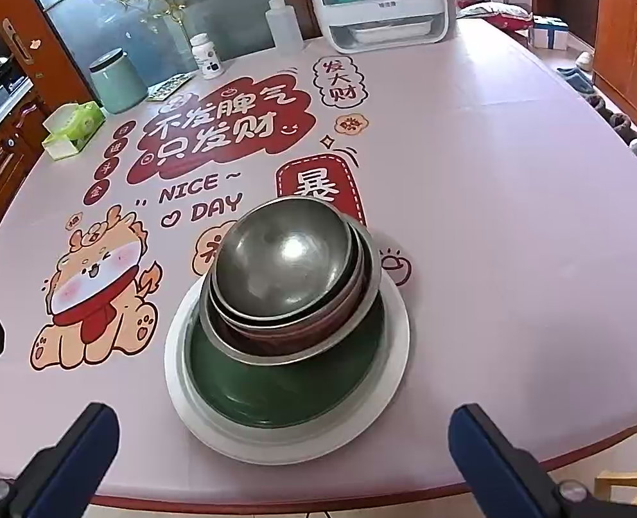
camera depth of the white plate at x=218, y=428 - 0.293 m
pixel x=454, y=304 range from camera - 0.347 m
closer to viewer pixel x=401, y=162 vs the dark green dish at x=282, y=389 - The dark green dish at x=282, y=389
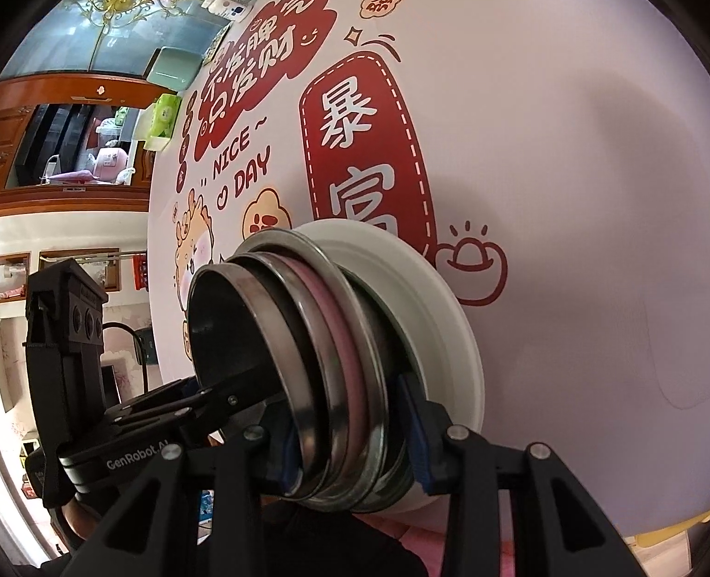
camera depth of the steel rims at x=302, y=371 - 0.084 m
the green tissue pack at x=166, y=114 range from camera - 0.478 m
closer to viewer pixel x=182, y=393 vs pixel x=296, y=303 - Pixel x=296, y=303
